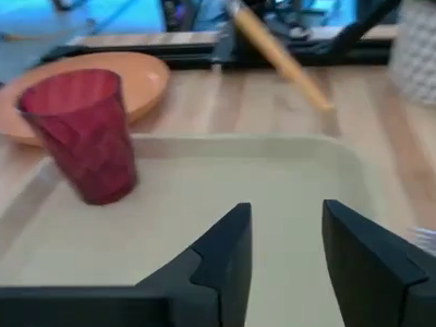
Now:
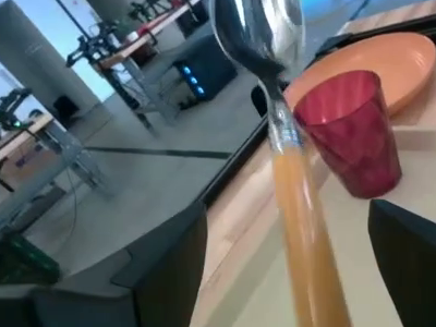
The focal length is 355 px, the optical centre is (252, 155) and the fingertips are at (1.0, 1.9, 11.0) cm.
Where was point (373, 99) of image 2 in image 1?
[115, 96]
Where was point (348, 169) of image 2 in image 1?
[82, 170]
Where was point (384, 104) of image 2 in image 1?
[125, 104]
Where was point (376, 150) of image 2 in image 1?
[114, 152]
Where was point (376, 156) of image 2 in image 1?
[114, 157]
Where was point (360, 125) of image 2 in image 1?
[99, 121]
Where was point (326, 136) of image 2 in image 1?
[58, 130]
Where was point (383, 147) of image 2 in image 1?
[121, 149]
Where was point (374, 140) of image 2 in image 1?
[113, 139]
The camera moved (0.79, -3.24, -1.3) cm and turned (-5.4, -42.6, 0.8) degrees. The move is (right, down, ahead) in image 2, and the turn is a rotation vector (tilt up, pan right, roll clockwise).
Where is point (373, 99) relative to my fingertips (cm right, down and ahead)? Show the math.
Match in image 1: (115, 96)
Lens distortion: small
With the camera's turn undone = (115, 96) rotated by (5.4, 42.6, -0.8) degrees = (391, 59)
Disparity in y = 59 - 99 = -40 px
Pixels from centre = 59 - 155 = -96 px
Depth = (focal length × move down - pixels from centre × move ahead) / disparity = (355 × (-3.24) - (-96) × (-1.3)) / (-40) = (-1150.2 - 124.8) / (-40) = -1275 / (-40) = 31.9 cm
Right of the camera = (x - centre x) × depth / focal length = (373 - 252) × 31.9 / 355 = 10.9 cm
Down from the camera = (y - centre y) × depth / focal length = (99 - 155) × 31.9 / 355 = -5.0 cm
Offset = (right, down, depth) - fingertips = (10.9, -5.0, 31.9) - (1.0, 1.9, 11.0) = (9.9, -6.9, 20.9) cm
Between the fingers? no
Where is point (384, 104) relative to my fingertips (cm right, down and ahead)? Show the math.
Match in image 1: (125, 104)
Lens distortion: small
With the camera's turn undone = (125, 104) rotated by (5.4, 42.6, -0.8) degrees = (401, 66)
Disparity in y = 66 - 104 = -38 px
Pixels from centre = 66 - 155 = -89 px
Depth = (focal length × move down - pixels from centre × move ahead) / disparity = (355 × (-3.24) - (-89) × (-1.3)) / (-38) = (-1150.2 - 115.7) / (-38) = -1265.9 / (-38) = 33.3 cm
Right of the camera = (x - centre x) × depth / focal length = (384 - 252) × 33.3 / 355 = 12.4 cm
Down from the camera = (y - centre y) × depth / focal length = (104 - 155) × 33.3 / 355 = -4.8 cm
Offset = (right, down, depth) - fingertips = (12.4, -4.8, 33.3) - (1.0, 1.9, 11.0) = (11.4, -6.7, 22.3) cm
Between the fingers? no
